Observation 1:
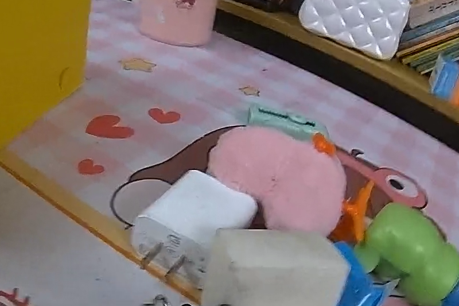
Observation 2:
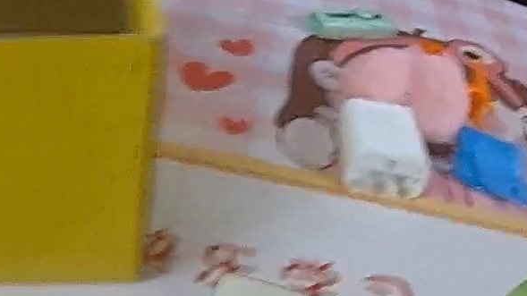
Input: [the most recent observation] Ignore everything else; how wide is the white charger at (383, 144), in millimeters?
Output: 47
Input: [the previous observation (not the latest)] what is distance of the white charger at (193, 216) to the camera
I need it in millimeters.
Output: 199
